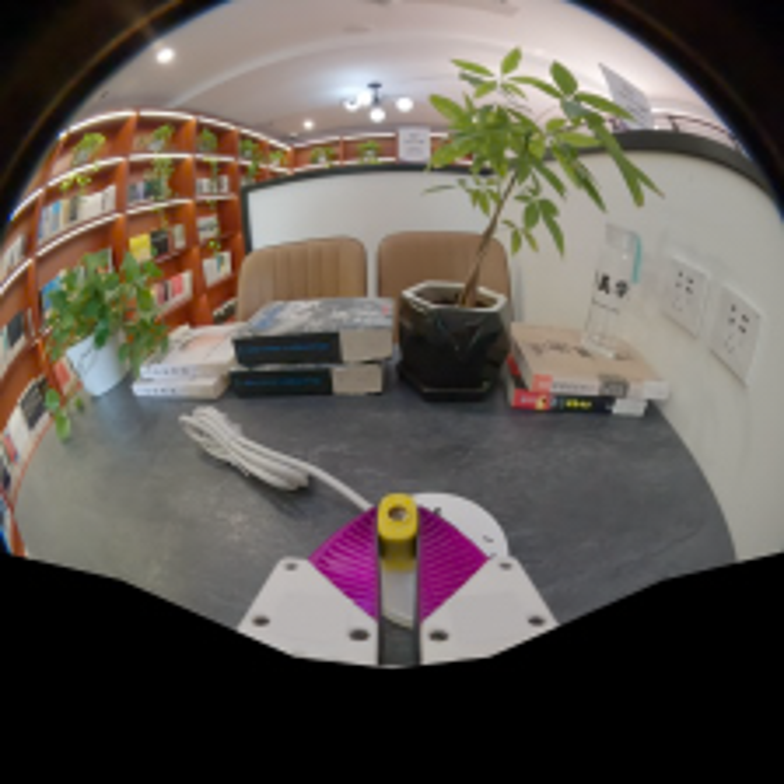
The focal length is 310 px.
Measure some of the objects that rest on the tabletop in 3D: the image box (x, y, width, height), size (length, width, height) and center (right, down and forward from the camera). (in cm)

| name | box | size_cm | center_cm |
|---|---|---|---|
| white coiled cable | [178, 406, 193, 105] | [21.8, 3.5, 4.3] | [-12.7, 6.4, 25.9] |

